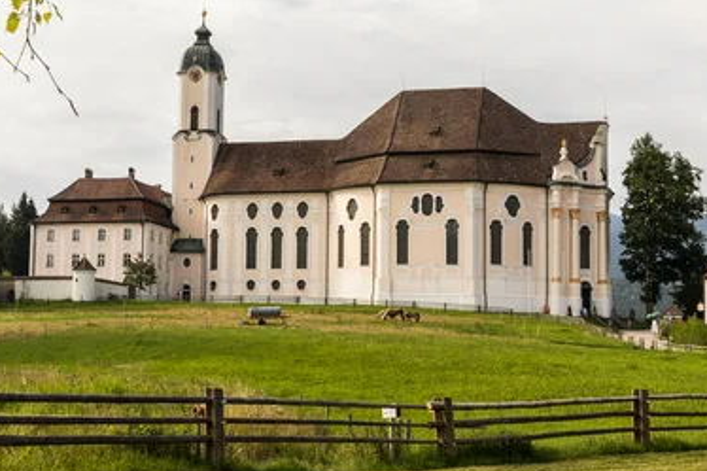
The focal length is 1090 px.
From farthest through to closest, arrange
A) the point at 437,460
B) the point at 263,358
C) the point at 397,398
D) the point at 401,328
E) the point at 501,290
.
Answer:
the point at 501,290 > the point at 401,328 > the point at 263,358 > the point at 397,398 > the point at 437,460

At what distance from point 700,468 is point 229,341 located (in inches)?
1222

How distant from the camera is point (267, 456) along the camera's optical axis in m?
17.1

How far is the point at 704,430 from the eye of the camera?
24278 mm

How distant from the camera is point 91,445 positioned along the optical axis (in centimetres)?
1546

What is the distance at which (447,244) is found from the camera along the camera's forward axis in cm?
7680

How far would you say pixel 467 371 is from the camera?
38673mm

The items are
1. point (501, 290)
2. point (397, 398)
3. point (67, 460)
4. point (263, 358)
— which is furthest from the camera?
point (501, 290)

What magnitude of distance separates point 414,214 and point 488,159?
6751 millimetres

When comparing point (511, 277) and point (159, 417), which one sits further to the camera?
point (511, 277)

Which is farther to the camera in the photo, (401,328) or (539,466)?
(401,328)

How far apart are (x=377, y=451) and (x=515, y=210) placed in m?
60.5

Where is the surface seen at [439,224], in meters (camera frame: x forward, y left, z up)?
(76.92, -6.08, 0.80)

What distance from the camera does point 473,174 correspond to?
76697 millimetres

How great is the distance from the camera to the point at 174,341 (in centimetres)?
4725

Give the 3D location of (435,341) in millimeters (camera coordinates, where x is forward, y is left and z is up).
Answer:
(49577, -3750, -4829)

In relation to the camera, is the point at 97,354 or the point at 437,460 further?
the point at 97,354

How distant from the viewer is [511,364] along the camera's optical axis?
137ft

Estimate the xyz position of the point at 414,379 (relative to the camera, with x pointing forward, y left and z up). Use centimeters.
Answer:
(3603, -204, -476)

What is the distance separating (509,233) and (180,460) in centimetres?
6247

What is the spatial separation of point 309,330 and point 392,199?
2558 centimetres

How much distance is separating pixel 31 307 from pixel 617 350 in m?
41.2

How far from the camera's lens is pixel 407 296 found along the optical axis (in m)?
76.7
